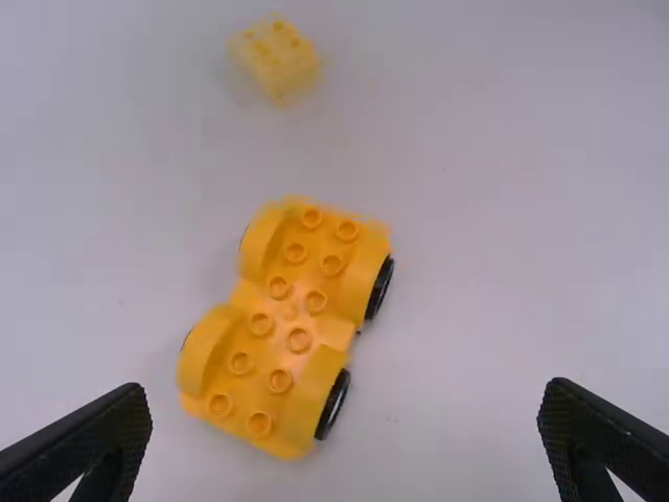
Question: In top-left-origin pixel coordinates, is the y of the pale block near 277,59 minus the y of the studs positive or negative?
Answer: negative

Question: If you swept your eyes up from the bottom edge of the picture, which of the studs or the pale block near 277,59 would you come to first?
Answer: the studs

